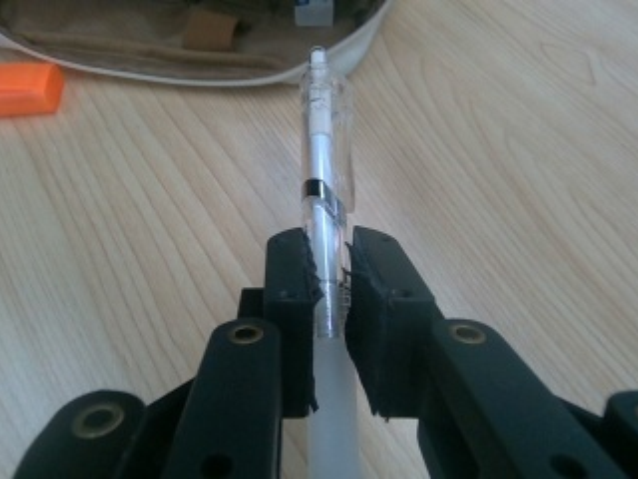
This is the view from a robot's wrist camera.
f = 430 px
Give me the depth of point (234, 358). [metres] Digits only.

0.062

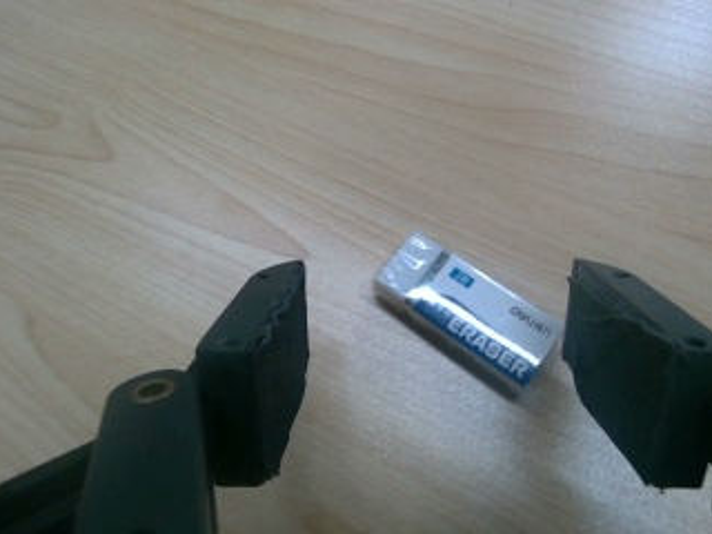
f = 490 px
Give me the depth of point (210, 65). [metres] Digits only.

0.166

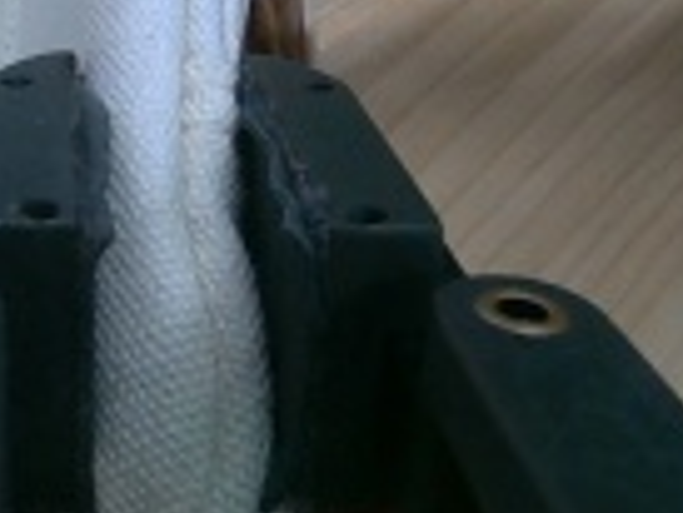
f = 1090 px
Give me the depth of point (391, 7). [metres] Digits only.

0.261

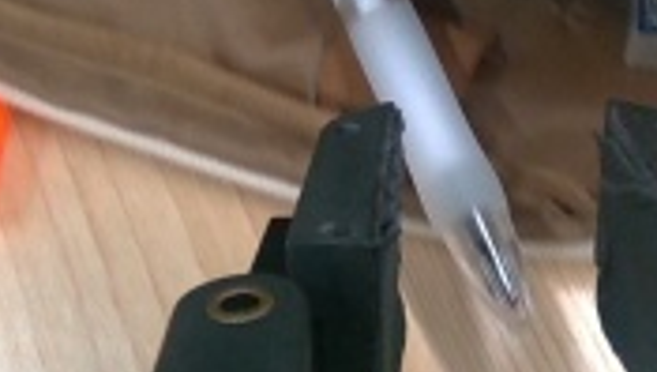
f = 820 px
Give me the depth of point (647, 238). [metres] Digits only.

0.080

